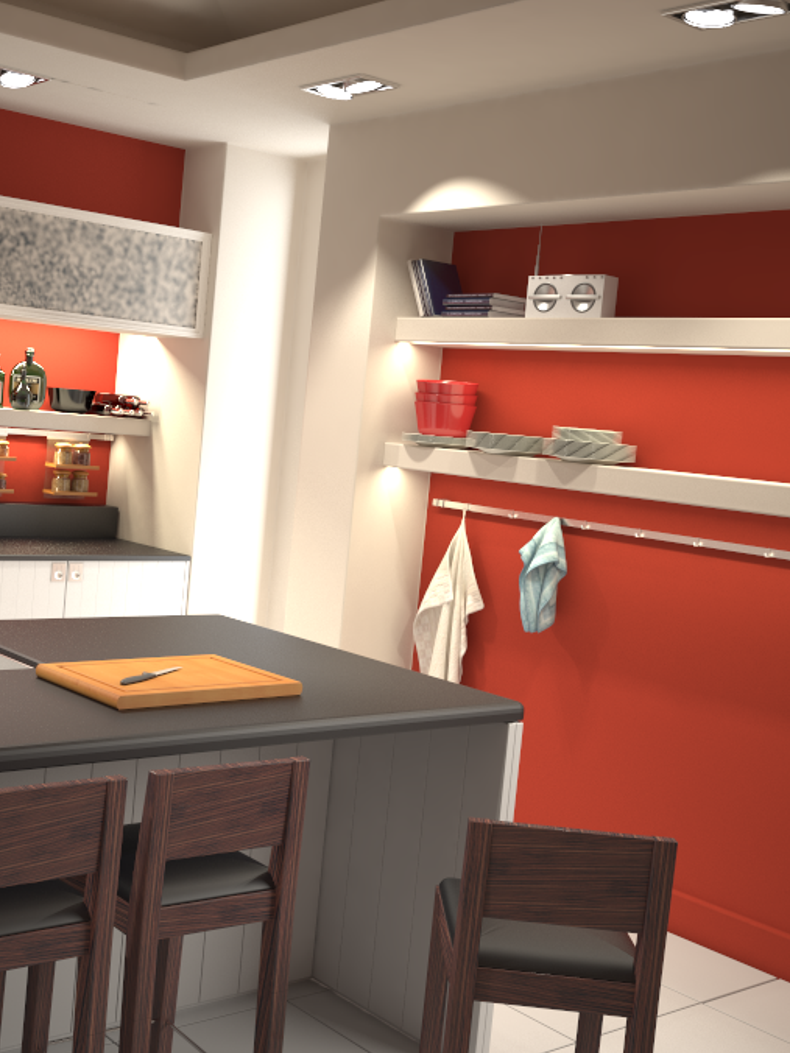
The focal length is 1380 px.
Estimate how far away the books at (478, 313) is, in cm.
560.7
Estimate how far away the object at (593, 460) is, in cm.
516.0
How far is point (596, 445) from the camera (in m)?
5.146
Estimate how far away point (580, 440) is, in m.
5.160
